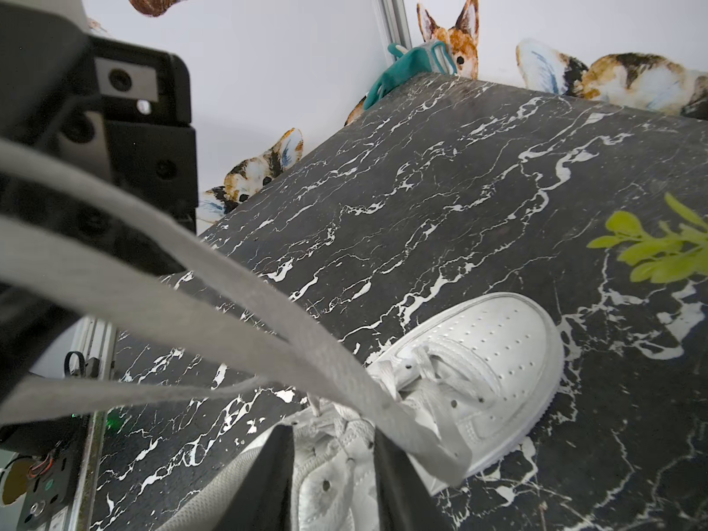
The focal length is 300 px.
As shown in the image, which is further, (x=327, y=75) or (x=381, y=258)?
(x=327, y=75)

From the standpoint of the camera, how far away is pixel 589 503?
0.595ft

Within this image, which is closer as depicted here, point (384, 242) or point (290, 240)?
point (384, 242)

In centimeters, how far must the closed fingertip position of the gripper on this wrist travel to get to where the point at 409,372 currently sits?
10.0

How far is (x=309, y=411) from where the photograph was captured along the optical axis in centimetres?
17.0

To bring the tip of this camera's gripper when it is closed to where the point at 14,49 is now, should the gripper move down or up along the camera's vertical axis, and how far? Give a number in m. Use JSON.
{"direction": "up", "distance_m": 0.090}

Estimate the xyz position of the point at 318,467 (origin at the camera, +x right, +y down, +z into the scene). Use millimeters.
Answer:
(-17, 90, 141)

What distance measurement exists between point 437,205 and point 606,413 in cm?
23.6

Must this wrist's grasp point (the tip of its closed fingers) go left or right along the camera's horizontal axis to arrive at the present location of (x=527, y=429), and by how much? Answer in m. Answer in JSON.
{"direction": "right", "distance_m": 0.115}

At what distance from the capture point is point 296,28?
1.767 feet

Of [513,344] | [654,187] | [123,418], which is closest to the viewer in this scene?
[513,344]

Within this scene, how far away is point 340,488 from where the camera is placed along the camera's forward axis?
0.14 m

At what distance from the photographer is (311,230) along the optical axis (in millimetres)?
434

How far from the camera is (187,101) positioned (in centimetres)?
10.0

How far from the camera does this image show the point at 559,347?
0.20m

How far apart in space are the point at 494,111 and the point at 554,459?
402mm

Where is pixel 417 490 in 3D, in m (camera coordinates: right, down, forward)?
(0.014, 0.046, 0.066)

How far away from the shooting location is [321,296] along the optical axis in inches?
13.79

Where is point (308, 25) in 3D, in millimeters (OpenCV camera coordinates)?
(-87, -411, 545)

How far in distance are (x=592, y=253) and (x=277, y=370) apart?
0.30 m

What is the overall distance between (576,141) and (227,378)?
46.2cm

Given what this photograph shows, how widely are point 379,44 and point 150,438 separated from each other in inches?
28.87

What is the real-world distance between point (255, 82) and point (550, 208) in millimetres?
525

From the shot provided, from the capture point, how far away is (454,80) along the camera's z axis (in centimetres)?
52.9

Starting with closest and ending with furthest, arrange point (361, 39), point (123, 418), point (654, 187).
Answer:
point (654, 187), point (123, 418), point (361, 39)

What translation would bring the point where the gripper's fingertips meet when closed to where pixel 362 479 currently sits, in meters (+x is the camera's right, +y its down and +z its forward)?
(0.010, 0.046, 0.051)
